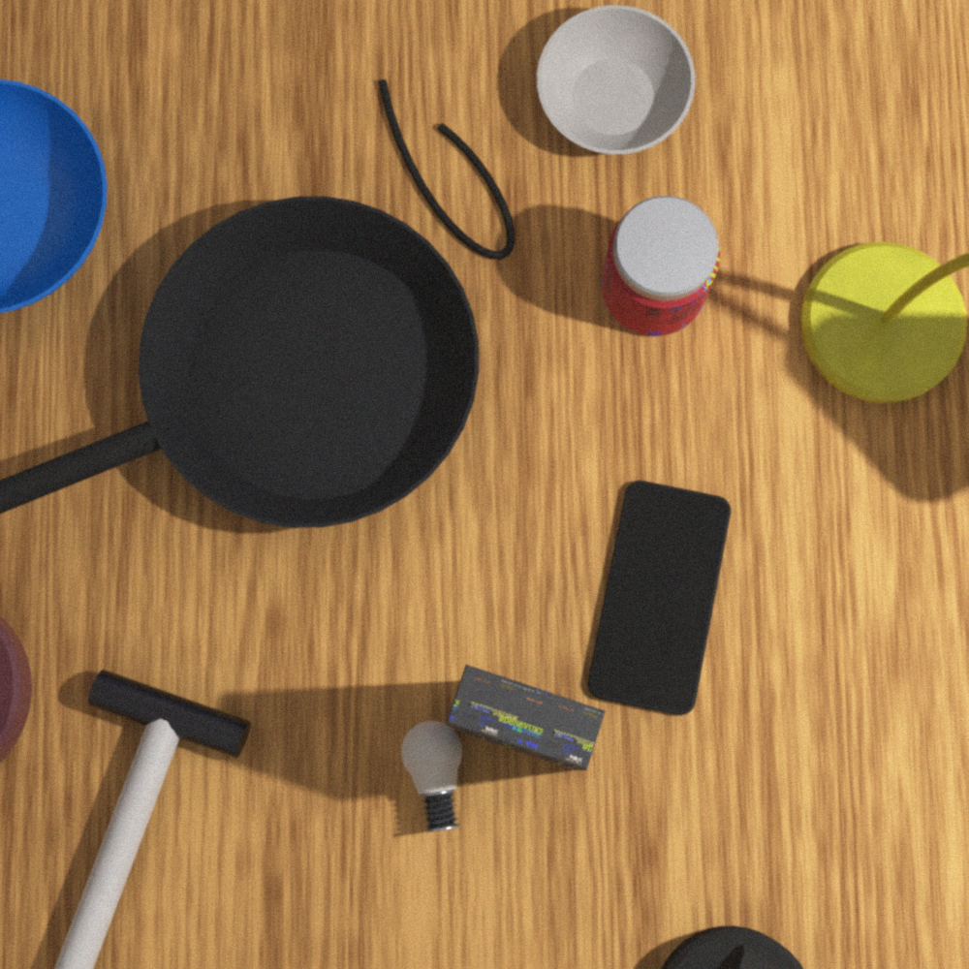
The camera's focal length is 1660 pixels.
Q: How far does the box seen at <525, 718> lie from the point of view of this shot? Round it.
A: 99 cm
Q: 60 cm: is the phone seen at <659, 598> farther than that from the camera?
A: Yes
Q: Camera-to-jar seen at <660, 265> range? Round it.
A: 111 cm
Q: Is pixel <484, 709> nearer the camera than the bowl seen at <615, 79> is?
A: Yes
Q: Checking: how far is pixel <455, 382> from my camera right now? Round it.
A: 118 cm
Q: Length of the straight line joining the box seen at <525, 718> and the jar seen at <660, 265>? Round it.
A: 33 cm
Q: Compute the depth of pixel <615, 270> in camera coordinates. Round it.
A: 113 cm
